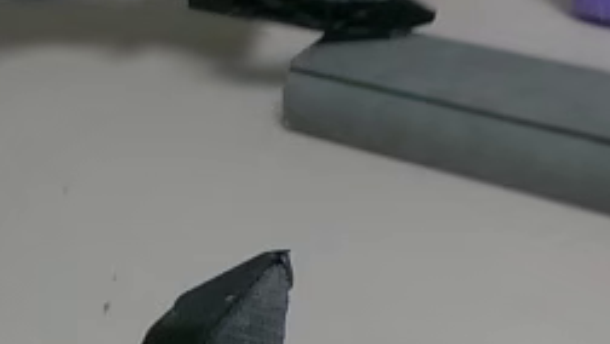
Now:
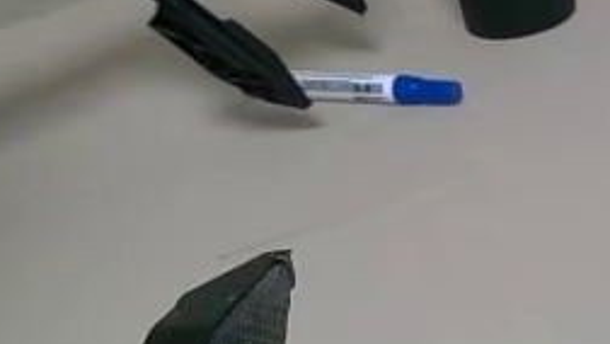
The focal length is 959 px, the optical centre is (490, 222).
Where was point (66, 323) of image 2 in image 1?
out of view
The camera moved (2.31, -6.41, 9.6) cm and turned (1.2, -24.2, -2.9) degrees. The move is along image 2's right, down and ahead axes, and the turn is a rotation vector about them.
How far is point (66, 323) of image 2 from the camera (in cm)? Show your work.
In image 1: out of view, so can't triangulate
Depth ≈ 36.9 cm
